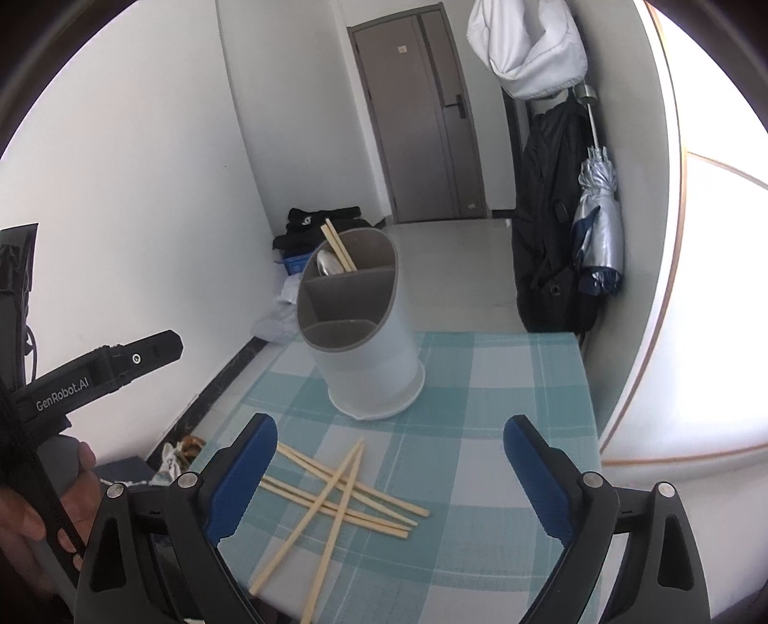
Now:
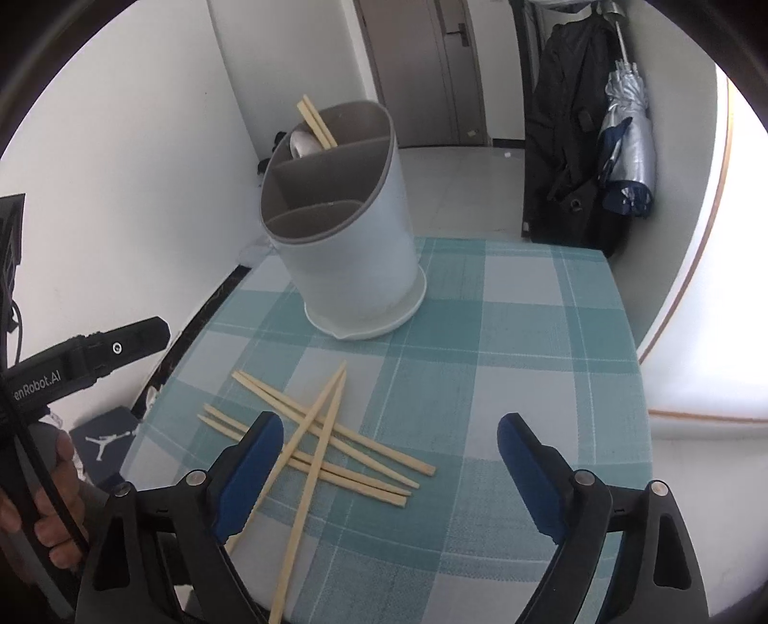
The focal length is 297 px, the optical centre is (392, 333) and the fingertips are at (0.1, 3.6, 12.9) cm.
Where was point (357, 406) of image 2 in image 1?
[371, 469]
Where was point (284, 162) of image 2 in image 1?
[314, 278]
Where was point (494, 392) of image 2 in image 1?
[476, 458]
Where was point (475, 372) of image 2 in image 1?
[460, 444]
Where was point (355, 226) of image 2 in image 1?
[371, 341]
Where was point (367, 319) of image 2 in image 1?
[380, 405]
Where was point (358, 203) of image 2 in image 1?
[373, 324]
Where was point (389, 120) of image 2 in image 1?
[393, 251]
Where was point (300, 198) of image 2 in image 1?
[327, 312]
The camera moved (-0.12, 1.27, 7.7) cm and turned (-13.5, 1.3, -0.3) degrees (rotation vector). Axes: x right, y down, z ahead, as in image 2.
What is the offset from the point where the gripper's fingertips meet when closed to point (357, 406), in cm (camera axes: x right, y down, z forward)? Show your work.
Match in image 1: (371, 469)
Lens distortion: too large to triangulate
Depth by eye ≈ 20.7 cm
Right of the camera = (x - centre x) × depth / focal length = (357 - 392) × 20.7 / 297 = -2.4 cm
Down from the camera = (y - centre y) × depth / focal length = (406 - 333) × 20.7 / 297 = 5.1 cm
Offset = (right, down, depth) - fingertips = (-2.4, 5.1, 20.7) - (0.1, 3.6, 12.9) = (-2.5, 1.5, 7.8) cm
If I closed now, would that point be between the fingertips? no
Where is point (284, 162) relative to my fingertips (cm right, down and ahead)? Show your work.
Match in image 1: (314, 278)
Lens distortion: too large to triangulate
Depth by eye ≈ 20.1 cm
Right of the camera ≈ -8.8 cm
Down from the camera ≈ -14.0 cm
Offset = (right, down, depth) - fingertips = (-8.8, -14.0, 20.1) - (0.1, 3.6, 12.9) = (-8.9, -17.6, 7.2) cm
If I closed now, would that point be between the fingertips? no
